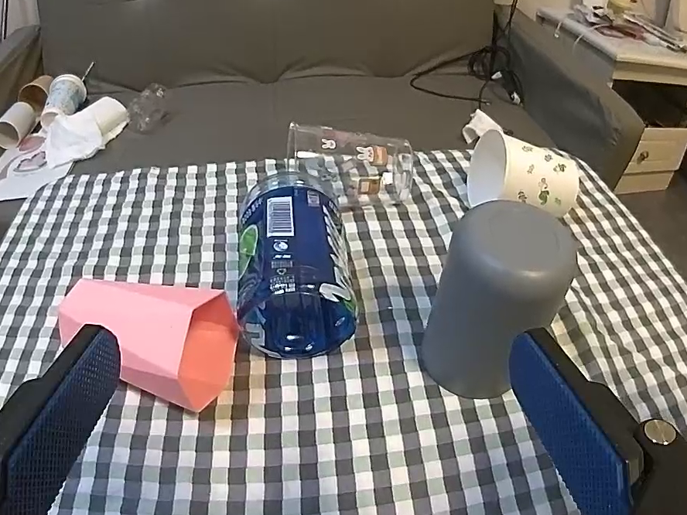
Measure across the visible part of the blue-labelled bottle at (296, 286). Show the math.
True size ~ 12.0 cm
Edges: (296, 172), (296, 356)
Size in the image = 356 - 172 = 184 px
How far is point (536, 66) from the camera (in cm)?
98.1
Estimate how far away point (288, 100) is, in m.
1.029
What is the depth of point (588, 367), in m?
0.261
